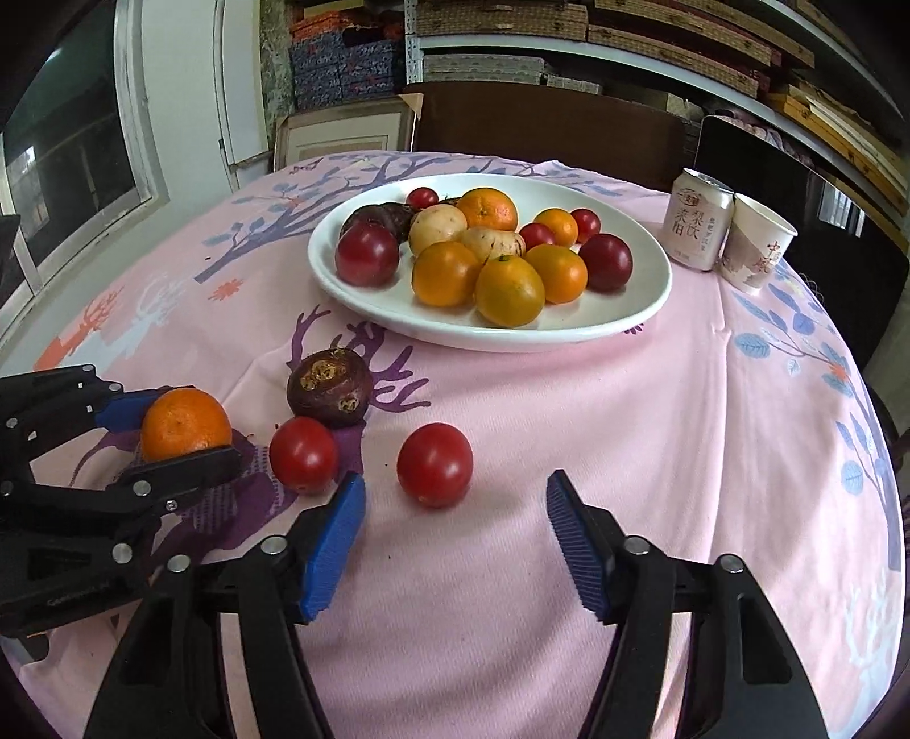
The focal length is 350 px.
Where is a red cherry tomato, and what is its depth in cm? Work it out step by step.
Location: (434, 457)
Endpoints: (434, 423), (434, 507)
Apparent span = 507 - 423 = 84 px
True span ≈ 3.1 cm
Distance = focal length · true span / apparent span = 350 · 3.1 / 84 = 12.9 cm
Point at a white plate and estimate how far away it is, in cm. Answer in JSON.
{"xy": [390, 314], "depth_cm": 15.1}
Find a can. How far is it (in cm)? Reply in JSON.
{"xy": [699, 214], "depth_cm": 22.3}
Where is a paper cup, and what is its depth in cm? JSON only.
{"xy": [740, 257], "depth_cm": 22.7}
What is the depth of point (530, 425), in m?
0.156
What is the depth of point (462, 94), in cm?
80.7
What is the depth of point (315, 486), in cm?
12.5
